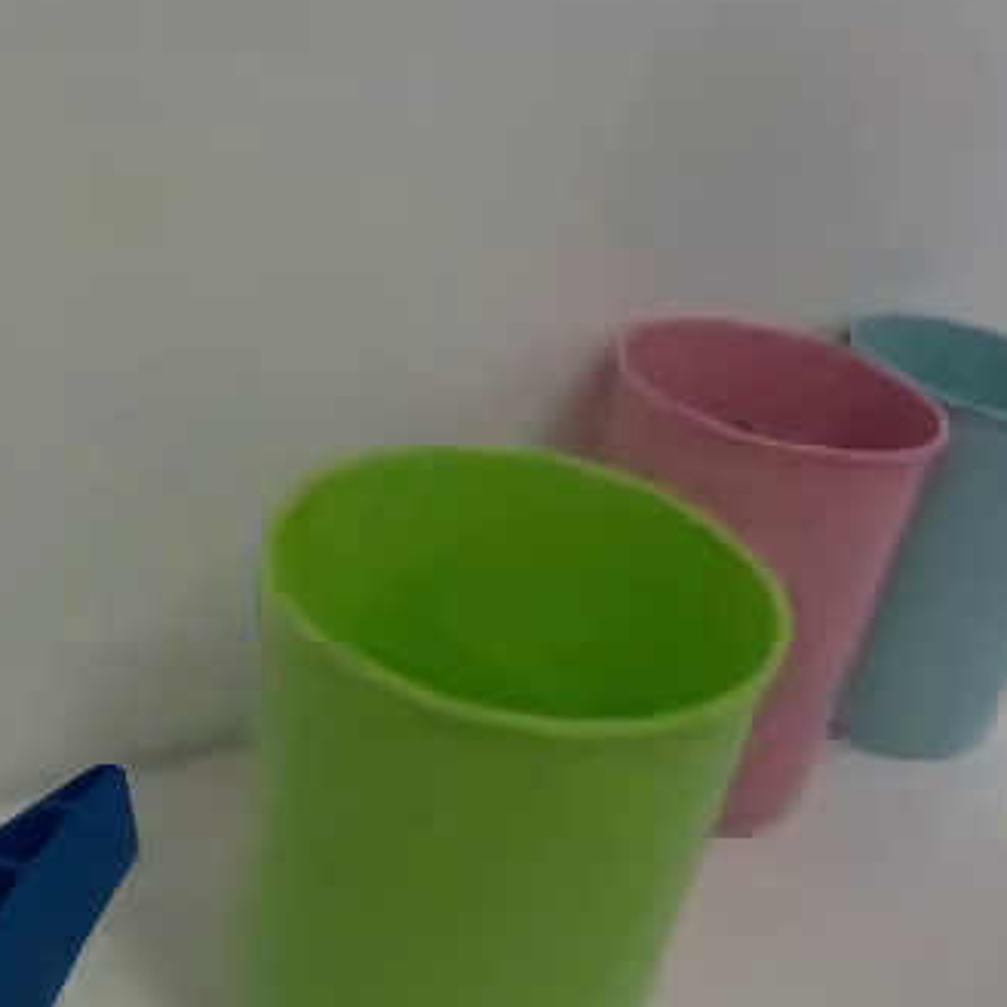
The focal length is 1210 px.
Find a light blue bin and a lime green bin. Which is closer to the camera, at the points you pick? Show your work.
Light blue bin: at (977, 526), depth: about 63.9 cm
Lime green bin: at (501, 845), depth: about 32.5 cm
Depths: 32.5 < 63.9
Answer: lime green bin
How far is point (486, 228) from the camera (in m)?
0.552
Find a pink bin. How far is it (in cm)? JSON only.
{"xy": [790, 538], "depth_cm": 53.9}
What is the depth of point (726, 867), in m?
0.603
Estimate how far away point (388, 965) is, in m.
0.352
